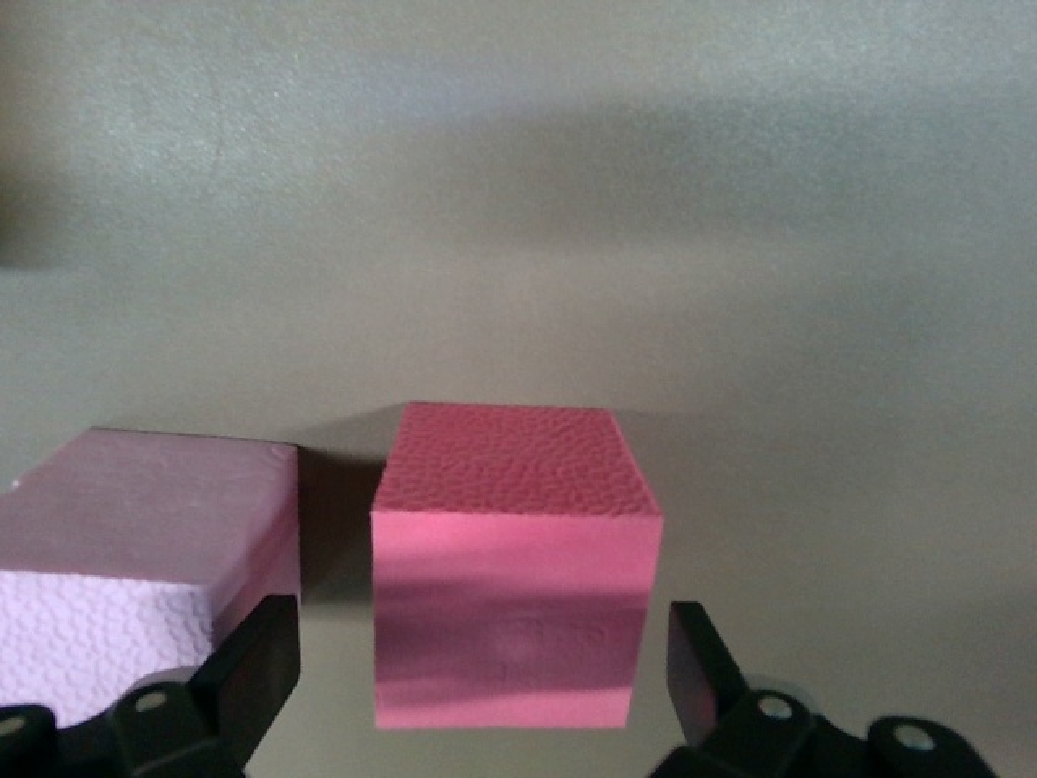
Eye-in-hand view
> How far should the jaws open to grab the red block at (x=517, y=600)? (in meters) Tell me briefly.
The width of the red block at (x=517, y=600) is 0.059 m.
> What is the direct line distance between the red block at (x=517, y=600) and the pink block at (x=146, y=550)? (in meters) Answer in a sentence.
The vector from the red block at (x=517, y=600) to the pink block at (x=146, y=550) has a length of 0.081 m.
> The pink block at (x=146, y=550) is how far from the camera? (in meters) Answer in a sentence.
The range from the camera to the pink block at (x=146, y=550) is 0.134 m.
